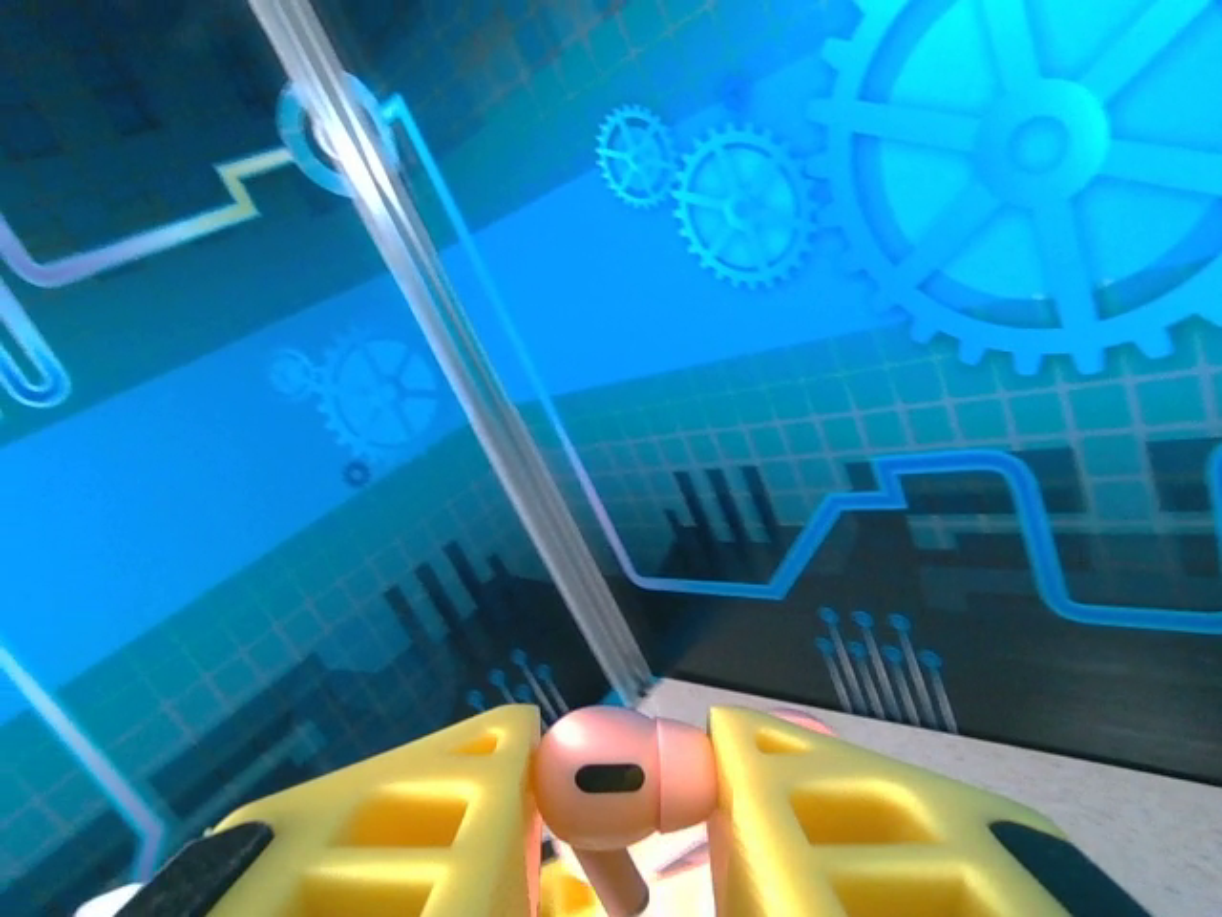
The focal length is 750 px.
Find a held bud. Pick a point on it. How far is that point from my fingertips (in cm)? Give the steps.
Where the fingertips would meet: at (624, 744), depth ≈ 9.3 cm
Held bud: at (611, 776), depth ≈ 8.3 cm
Forward = object depth − fingertip depth = 8.3 − 9.3 = -1.0 cm
Right of the fingertips ≈ -0.2 cm
Down from the fingertips ≈ 0.0 cm
Total distance = √(forward² + right² + down²) = √((-1.0)² + (-0.2)² + 0.0²) = 1.0 cm
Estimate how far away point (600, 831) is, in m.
0.08
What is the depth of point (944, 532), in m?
0.60
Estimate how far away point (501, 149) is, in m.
0.69
